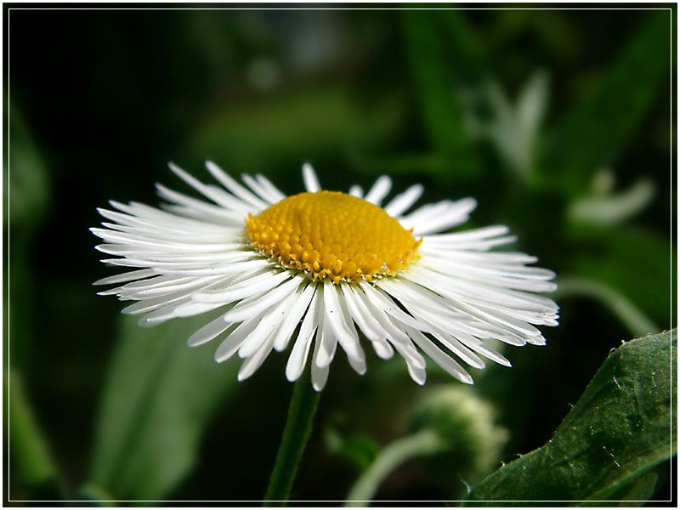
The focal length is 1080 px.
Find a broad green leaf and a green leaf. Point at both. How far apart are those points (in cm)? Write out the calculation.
Broad green leaf: at (601, 433), depth ≈ 4.3 cm
Green leaf: at (156, 409), depth ≈ 6.9 cm
Difference across the image ≈ 2.2 cm
Depth difference = 6.9 - 4.3 = 2.6 cm
Distance = √(difference across the image² + depth difference²) = √(2.2² + 2.6²) = 3.4 cm
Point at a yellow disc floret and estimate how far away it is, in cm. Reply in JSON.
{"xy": [332, 237], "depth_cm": 5.0}
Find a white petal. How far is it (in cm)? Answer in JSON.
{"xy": [303, 341], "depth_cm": 4.4}
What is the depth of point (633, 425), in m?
0.043
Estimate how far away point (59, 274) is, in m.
0.090
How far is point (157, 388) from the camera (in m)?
0.069
